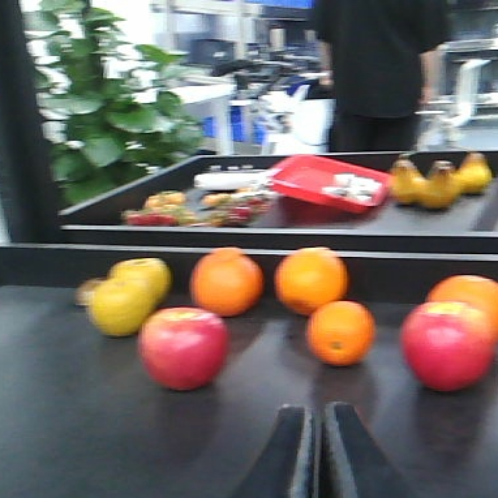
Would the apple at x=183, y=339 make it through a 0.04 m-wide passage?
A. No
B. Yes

A.

